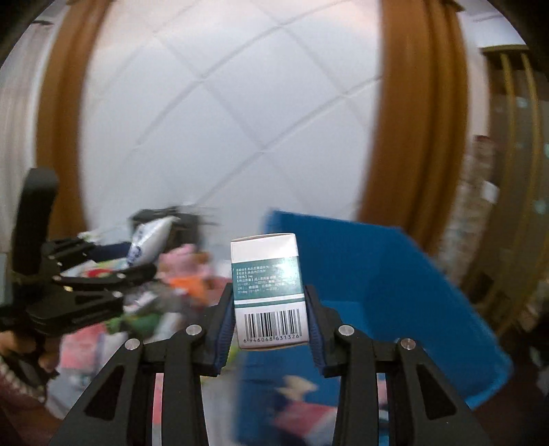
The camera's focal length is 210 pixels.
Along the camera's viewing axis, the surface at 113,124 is 0.544 m out.
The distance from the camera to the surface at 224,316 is 0.081 m.
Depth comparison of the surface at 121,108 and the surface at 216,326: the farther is the surface at 121,108.
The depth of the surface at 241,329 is 0.089 m.
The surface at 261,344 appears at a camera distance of 0.085 m.
